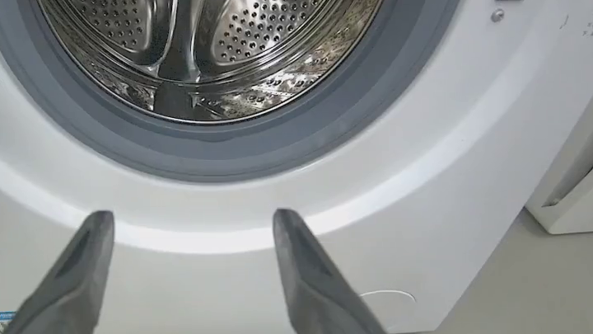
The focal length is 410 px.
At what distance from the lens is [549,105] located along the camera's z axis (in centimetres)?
38.4

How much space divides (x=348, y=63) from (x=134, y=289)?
0.33m

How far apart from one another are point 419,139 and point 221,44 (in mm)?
424

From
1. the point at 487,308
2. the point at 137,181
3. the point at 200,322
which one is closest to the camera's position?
the point at 137,181

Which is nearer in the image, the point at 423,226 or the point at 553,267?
the point at 423,226

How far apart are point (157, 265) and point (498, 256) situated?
0.63 m

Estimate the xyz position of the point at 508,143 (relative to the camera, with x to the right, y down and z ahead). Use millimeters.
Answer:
(180, -19, 403)

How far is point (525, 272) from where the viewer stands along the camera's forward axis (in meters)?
0.77

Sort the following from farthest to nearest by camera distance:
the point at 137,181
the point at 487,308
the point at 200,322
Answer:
1. the point at 487,308
2. the point at 200,322
3. the point at 137,181

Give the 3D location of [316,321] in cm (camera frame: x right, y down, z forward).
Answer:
(0.3, 2.8, 7.3)

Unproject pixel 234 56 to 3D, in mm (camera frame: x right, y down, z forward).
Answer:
(-110, -192, 718)

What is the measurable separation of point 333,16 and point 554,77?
0.40m

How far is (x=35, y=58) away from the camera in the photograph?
0.27m

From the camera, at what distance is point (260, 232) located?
430 millimetres

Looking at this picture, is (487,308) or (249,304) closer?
(249,304)

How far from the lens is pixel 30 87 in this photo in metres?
0.28

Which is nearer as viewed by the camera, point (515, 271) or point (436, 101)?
point (436, 101)

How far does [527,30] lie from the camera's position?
357 millimetres

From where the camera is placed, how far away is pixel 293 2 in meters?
0.69

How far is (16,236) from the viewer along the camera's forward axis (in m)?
0.34

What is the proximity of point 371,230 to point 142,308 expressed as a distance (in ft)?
0.92

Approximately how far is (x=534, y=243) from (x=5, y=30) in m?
0.89

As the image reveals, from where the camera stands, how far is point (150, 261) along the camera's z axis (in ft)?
1.32
